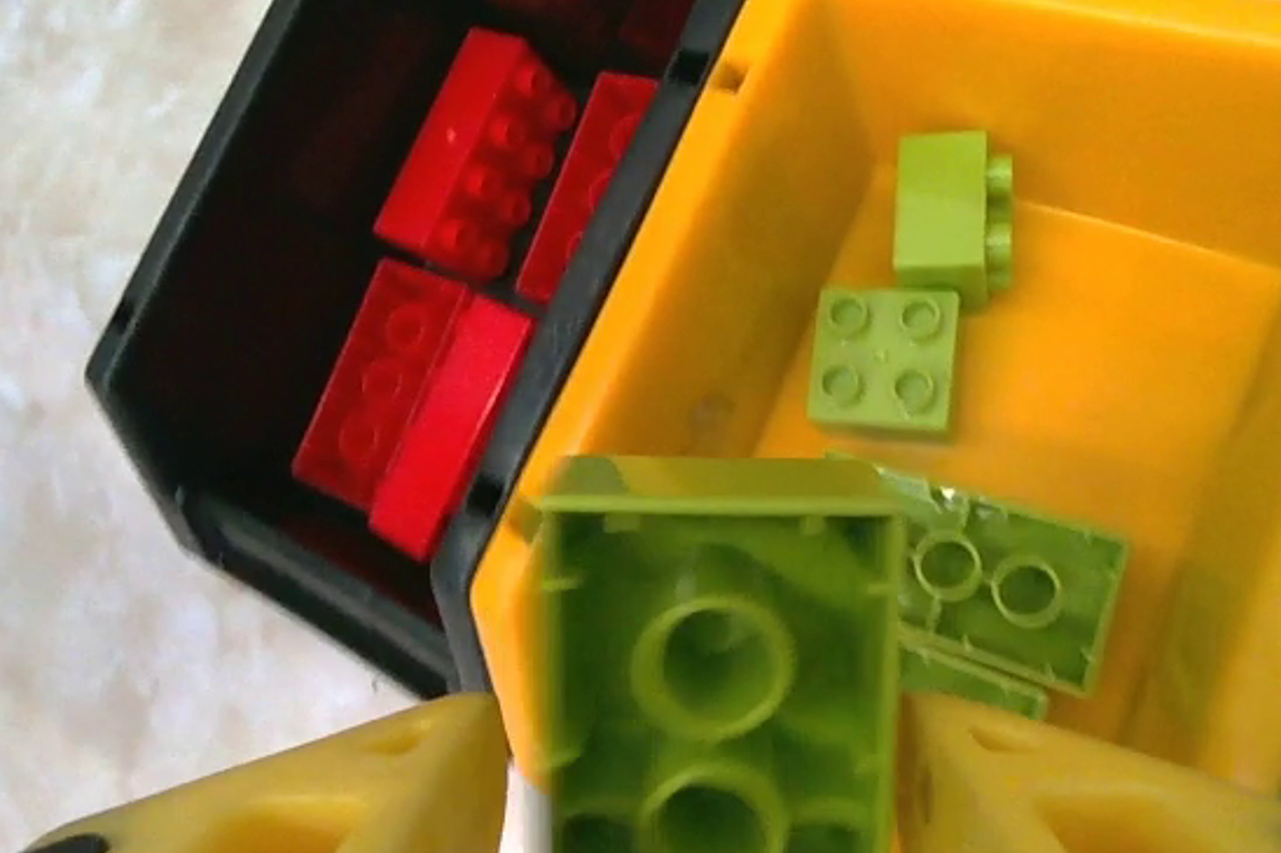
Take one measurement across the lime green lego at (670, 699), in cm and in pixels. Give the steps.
Real size ≈ 3.1 cm
Edge pixels: (545, 699), (896, 699)
Apparent size = 896 − 545 = 351 px
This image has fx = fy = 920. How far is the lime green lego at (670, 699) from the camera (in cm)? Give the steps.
Depth = focal length × real size ÷ apparent size = 920 × 3.1 ÷ 351 = 8.1 cm
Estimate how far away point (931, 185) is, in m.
0.200
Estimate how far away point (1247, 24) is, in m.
0.142
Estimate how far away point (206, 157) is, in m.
0.215
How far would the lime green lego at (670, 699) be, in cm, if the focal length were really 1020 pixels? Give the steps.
Depth = focal length × real size ÷ apparent size = 1020 × 3.1 ÷ 351 = 9.0 cm
